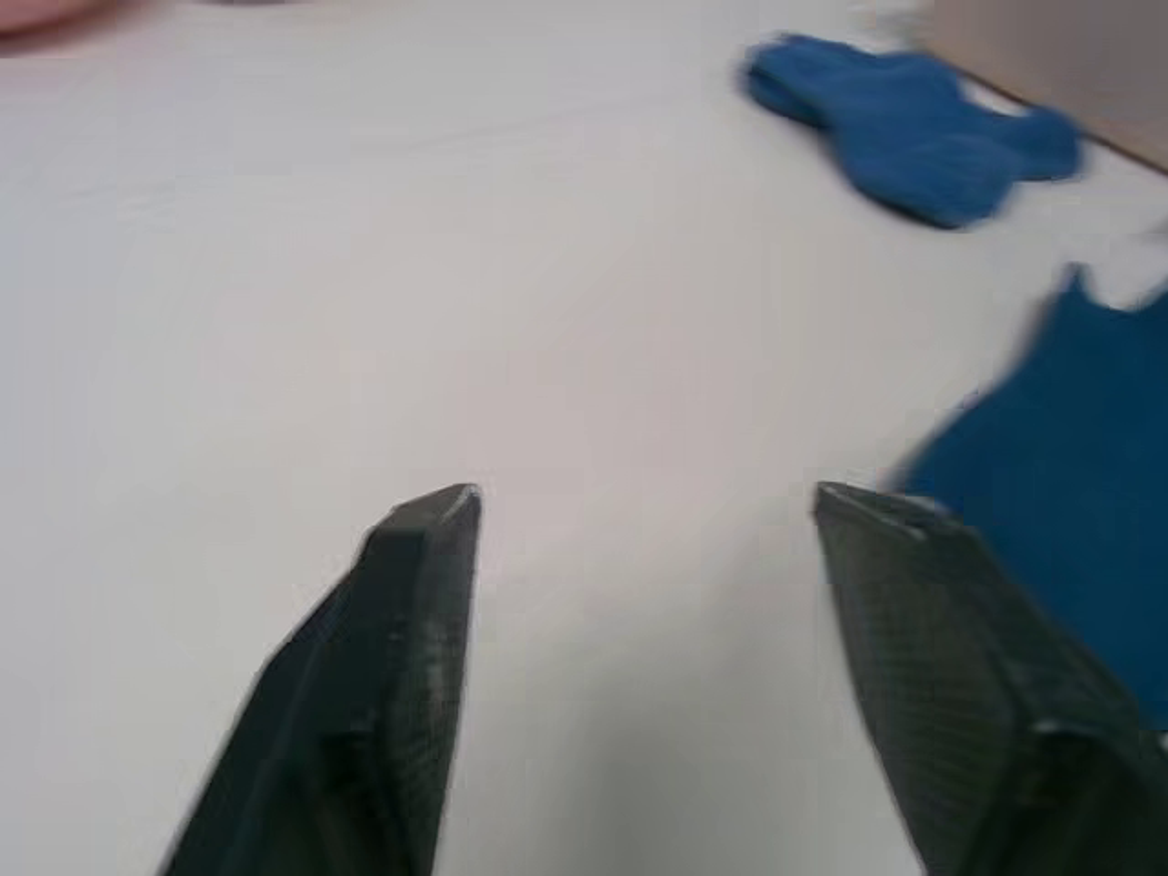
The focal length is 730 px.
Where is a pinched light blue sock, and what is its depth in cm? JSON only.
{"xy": [922, 150], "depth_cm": 32.3}
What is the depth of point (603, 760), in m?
0.094
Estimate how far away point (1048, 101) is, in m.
0.404
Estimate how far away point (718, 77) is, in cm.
38.9
